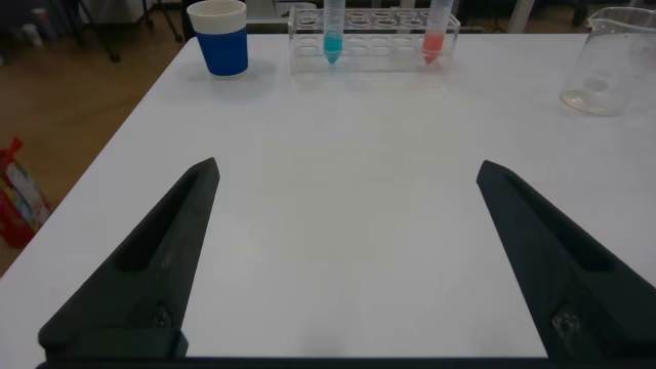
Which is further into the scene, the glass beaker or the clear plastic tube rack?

the clear plastic tube rack

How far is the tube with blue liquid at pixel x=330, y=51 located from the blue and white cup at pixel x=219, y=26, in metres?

0.154 m

